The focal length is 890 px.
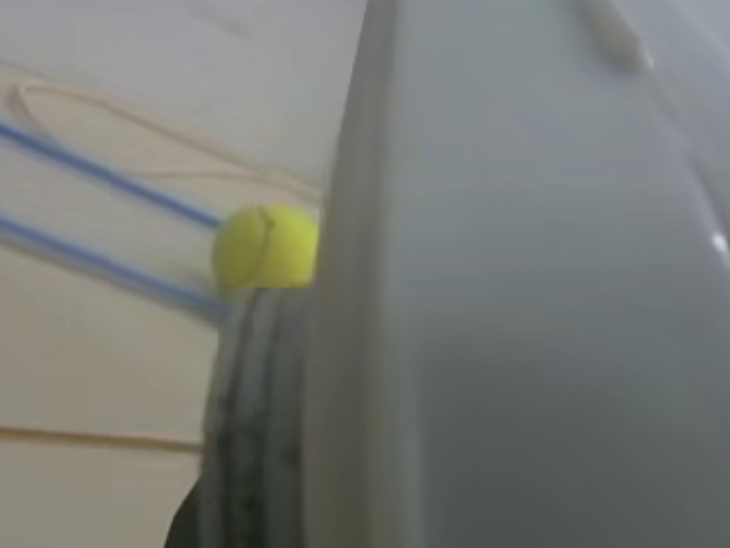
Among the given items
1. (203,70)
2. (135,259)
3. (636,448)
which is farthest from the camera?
(203,70)

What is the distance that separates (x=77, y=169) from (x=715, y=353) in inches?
16.91

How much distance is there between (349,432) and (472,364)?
0.01 meters

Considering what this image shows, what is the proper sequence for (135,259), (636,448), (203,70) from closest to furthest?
(636,448), (135,259), (203,70)

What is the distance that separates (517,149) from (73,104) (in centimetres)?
47.6

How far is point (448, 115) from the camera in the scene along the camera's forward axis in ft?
0.23

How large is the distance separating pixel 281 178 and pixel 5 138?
0.711 ft

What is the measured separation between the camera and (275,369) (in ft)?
0.22

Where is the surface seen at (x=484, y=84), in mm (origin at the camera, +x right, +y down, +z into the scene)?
(10, -16, 73)

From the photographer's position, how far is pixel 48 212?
1.296 ft

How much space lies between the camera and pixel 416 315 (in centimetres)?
6.0

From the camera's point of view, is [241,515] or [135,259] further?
[135,259]

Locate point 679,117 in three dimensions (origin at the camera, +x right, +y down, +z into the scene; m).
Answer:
(0.025, -0.012, 0.068)

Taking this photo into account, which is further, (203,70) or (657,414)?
(203,70)

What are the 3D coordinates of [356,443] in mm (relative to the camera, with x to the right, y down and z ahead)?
(-1, 11, 60)

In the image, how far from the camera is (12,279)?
0.34m

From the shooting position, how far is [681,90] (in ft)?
0.23

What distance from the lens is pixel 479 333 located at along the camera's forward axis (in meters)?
0.06

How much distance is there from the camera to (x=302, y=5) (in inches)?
27.19

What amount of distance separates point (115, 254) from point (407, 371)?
1.192 ft

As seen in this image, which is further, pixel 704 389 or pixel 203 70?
pixel 203 70

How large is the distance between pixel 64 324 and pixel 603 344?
1.022 ft

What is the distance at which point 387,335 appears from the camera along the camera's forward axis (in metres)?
0.06
